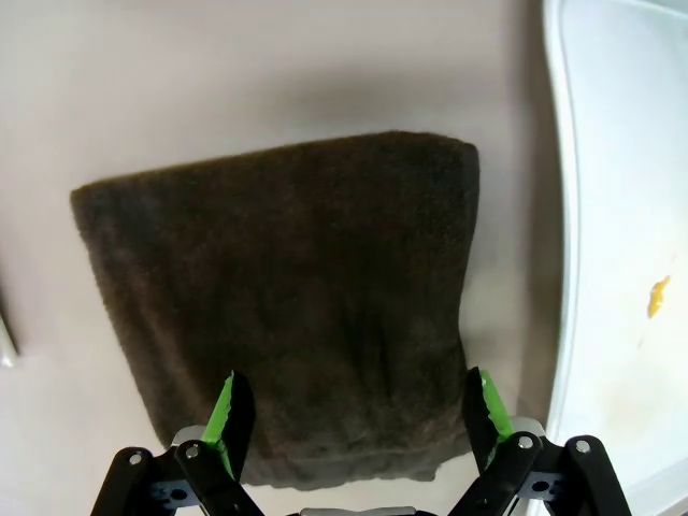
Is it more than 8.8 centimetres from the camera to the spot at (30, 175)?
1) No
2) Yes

2

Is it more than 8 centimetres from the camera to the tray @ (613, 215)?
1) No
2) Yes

2

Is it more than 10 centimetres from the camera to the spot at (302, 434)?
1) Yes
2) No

1

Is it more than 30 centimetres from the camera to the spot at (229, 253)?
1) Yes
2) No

2

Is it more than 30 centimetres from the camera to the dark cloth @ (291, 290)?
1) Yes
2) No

2

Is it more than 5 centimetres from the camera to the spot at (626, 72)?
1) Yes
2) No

1

